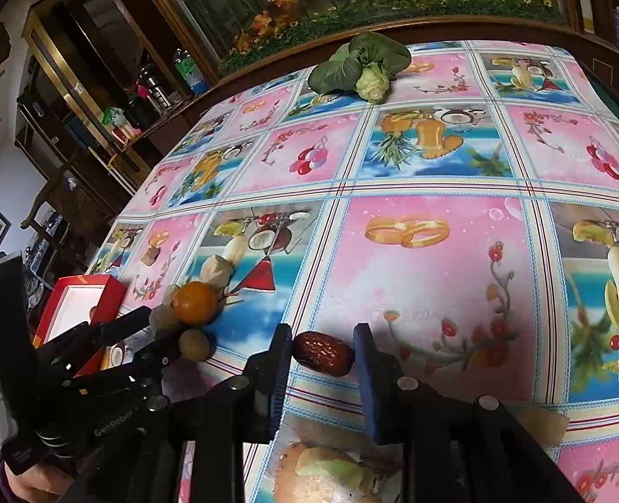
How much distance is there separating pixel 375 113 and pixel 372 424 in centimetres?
29.0

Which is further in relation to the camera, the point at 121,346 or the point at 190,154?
the point at 190,154

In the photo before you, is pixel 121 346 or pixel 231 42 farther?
pixel 231 42

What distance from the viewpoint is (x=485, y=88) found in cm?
22.7

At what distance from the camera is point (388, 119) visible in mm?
249

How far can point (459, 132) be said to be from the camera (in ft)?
0.644

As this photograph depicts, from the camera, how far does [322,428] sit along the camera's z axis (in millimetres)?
112

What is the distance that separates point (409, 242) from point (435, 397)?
0.345 ft

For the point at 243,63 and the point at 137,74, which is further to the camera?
the point at 137,74

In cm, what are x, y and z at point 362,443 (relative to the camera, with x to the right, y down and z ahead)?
(2.4, 8.8, 10.1)

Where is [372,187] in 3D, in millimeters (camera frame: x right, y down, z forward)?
(47, -48, 196)

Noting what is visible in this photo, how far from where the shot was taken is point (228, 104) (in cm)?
52.2

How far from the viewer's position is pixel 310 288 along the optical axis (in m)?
0.166

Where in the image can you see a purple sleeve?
[5,501]

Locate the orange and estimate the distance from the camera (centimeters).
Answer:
(194, 302), 17.0 centimeters

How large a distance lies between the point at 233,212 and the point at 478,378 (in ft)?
0.777

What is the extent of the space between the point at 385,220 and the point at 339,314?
6.9 centimetres

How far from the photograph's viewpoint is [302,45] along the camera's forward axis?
0.921 meters

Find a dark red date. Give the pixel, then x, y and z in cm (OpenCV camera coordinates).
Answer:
(324,353), at (0.6, 4.2, 10.8)

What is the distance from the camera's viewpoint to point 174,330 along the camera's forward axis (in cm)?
17.0
